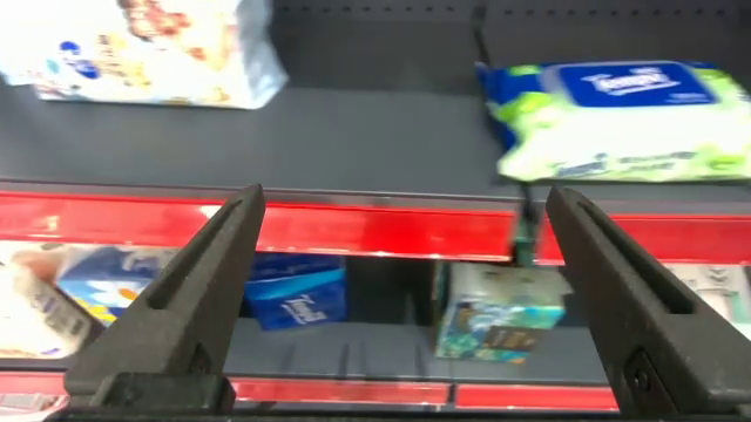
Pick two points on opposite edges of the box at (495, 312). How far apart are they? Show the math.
Real size ≈ 14.2 cm
Opposite edges: (445, 309), (560, 317)
Apparent size = √((560 - 445)² + (317 - 309)²) = 115 px
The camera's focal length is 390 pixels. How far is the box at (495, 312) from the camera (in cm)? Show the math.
Distance = focal length × real size / apparent size = 390 × 14.2 / 115 = 48.2 cm
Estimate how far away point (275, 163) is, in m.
0.306
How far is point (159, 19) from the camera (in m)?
0.291
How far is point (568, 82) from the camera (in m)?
0.296
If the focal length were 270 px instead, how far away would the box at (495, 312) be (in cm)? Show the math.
Distance = focal length × real size / apparent size = 270 × 14.2 / 115 = 33.3 cm
